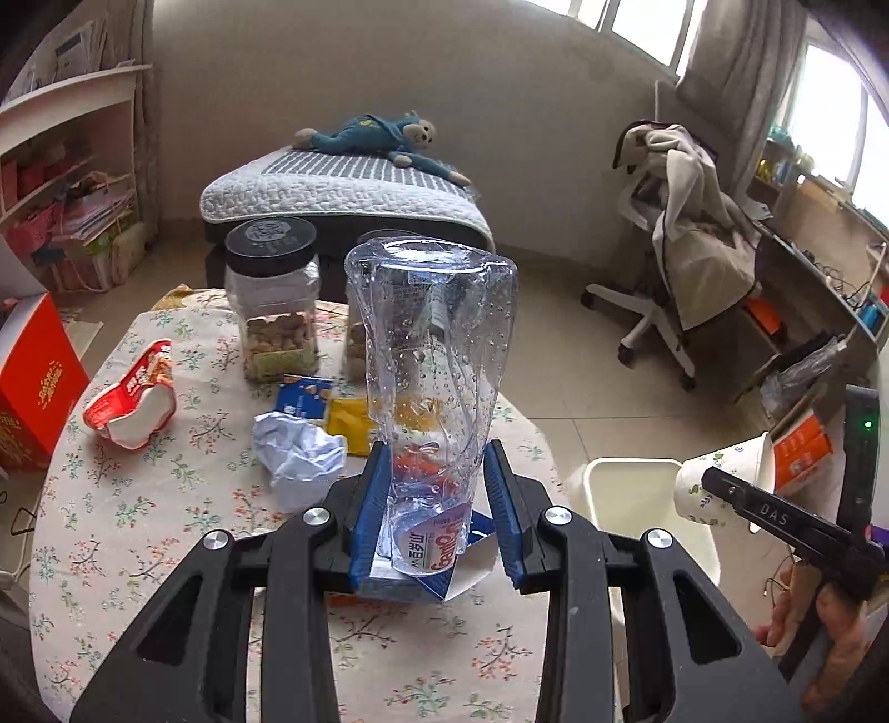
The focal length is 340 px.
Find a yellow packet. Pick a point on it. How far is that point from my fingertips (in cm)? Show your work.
Where the fingertips would meet: pixel (437, 457), depth ~ 13.1 cm
Yellow packet: pixel (347, 415), depth ~ 34.0 cm
Ahead = object depth - fingertip depth = 34.0 - 13.1 = 20.9 cm
Right of the fingertips ~ -9.2 cm
Down from the fingertips ~ 1.4 cm
Straight-line distance = sqrt(ahead**2 + right**2 + down**2) = sqrt(20.9**2 + (-9.2)**2 + 1.4**2) = 22.9 cm
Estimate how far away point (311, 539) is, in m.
0.066
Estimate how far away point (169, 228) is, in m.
0.937
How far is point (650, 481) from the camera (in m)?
0.421
